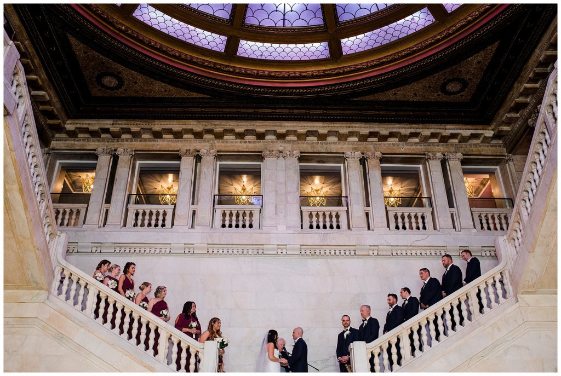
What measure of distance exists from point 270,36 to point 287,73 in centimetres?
90

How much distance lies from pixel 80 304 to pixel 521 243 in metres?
7.08

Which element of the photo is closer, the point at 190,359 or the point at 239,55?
the point at 190,359

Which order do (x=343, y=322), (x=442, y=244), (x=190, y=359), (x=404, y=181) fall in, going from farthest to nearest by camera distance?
(x=404, y=181)
(x=442, y=244)
(x=343, y=322)
(x=190, y=359)

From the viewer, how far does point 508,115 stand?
39.5ft

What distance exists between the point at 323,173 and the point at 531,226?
5860mm

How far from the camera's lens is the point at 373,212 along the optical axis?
1170 cm

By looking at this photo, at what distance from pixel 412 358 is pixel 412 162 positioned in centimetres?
609

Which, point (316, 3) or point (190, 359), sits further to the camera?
point (316, 3)

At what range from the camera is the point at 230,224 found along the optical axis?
39.6 ft

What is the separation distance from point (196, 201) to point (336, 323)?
409 centimetres

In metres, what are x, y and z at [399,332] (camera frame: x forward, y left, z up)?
(8.01, -1.79, -2.19)

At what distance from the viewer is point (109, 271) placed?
9.57 m

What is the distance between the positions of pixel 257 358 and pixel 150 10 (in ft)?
24.9

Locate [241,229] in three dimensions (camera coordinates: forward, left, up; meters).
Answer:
(11.25, 0.82, -0.88)

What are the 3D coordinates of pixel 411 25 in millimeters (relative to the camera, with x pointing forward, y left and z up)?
(11797, -2909, 3623)

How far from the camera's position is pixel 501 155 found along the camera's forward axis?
12.7m

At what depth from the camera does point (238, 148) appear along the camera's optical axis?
41.4 ft

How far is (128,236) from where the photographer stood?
36.3 ft

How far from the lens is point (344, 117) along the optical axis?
12719 mm

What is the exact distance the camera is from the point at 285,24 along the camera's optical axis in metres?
12.1

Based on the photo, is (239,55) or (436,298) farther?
(239,55)

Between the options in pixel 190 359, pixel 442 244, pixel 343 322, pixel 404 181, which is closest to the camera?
pixel 190 359
